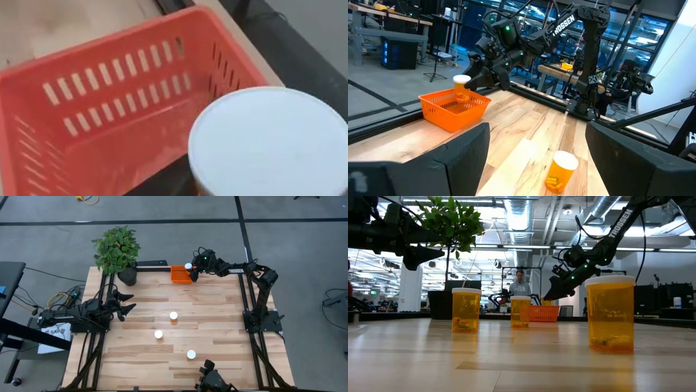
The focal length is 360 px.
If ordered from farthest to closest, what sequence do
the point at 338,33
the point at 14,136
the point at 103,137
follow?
the point at 338,33, the point at 103,137, the point at 14,136

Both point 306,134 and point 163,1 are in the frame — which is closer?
point 306,134

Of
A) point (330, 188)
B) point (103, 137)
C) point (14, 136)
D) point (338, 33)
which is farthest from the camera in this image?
point (338, 33)

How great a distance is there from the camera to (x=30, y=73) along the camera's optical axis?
182 mm

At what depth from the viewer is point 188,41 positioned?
200mm

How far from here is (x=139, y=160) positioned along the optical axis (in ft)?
0.673

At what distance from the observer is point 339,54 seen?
4.334ft

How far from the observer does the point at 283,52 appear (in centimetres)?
67.6

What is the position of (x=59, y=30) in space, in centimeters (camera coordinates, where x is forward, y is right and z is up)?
(28.4, -8.2, 4.9)

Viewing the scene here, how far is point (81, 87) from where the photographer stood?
0.678 feet

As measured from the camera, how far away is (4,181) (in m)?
0.147

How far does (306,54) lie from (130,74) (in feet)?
1.797

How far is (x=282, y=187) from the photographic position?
0.080 metres

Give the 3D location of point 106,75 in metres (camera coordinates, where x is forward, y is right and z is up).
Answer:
(0.202, -0.035, 0.012)

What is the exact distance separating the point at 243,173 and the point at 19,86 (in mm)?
134

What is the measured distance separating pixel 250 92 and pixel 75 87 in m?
0.116

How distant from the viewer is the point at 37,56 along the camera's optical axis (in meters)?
0.270

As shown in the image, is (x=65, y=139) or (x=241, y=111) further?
(x=65, y=139)

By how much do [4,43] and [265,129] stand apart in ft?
0.796

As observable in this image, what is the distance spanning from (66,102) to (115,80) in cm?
2.7

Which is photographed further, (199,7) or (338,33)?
(338,33)

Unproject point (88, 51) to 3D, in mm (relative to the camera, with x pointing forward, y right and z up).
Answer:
(186, -41, 22)
